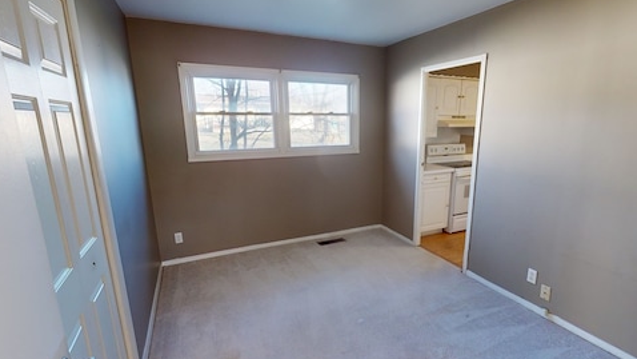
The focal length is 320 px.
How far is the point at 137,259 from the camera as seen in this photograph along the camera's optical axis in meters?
2.19

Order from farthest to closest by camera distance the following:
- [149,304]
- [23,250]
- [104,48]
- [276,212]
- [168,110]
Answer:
[276,212] → [168,110] → [149,304] → [104,48] → [23,250]

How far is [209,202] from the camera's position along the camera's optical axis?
3485 millimetres

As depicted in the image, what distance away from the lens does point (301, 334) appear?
220cm

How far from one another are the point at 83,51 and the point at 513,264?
308cm

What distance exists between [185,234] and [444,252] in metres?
2.82

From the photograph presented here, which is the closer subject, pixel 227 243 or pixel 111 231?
pixel 111 231

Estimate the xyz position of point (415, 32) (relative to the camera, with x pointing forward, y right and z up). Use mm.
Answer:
(3246, 1010, 1496)

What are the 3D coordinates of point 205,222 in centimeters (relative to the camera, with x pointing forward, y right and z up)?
(350, -118, -47)

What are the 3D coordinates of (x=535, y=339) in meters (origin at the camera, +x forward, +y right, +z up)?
(2.00, 1.48, -1.09)

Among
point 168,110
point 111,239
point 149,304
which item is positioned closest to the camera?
point 111,239

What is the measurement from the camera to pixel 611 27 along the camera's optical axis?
68.8 inches

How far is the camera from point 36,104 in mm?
1053

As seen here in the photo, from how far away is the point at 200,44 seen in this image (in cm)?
318

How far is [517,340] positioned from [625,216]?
40.6 inches

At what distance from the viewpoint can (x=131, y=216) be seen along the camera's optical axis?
217cm

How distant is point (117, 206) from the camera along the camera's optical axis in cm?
183

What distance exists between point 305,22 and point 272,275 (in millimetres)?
2379

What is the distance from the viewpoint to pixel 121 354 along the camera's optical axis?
1644 mm

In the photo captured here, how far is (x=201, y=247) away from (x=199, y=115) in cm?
139

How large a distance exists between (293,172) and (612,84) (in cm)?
287

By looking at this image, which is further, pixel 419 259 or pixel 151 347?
pixel 419 259

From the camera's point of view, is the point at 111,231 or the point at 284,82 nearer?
the point at 111,231
